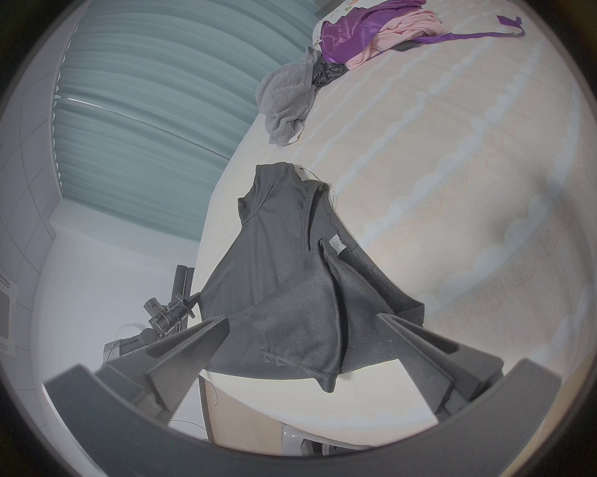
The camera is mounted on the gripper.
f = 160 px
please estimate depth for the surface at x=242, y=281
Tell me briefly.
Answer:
31.9 cm or so.
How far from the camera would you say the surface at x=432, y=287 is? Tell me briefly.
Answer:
The camera is 9.1 cm from the surface at x=432, y=287.
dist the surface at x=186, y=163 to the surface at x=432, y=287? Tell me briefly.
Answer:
My estimate is 199.4 cm.
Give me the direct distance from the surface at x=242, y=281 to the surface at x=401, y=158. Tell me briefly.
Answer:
Best guess: 33.3 cm.
